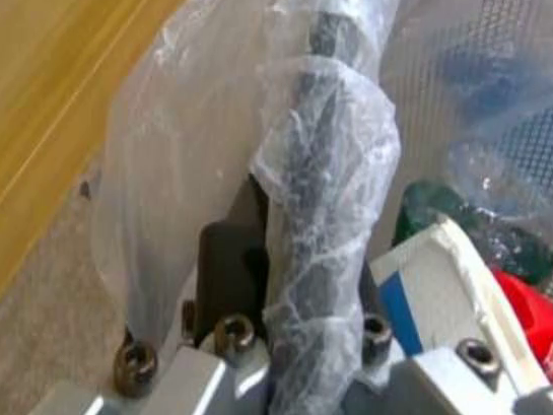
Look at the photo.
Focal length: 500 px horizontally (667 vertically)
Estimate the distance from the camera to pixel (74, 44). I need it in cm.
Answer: around 47.5 cm
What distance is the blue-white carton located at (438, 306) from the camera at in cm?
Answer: around 16.2 cm
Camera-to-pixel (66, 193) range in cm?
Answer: around 48.9 cm
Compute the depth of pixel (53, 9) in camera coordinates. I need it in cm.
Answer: around 48.7 cm
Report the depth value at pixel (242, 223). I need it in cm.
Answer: around 12.1 cm
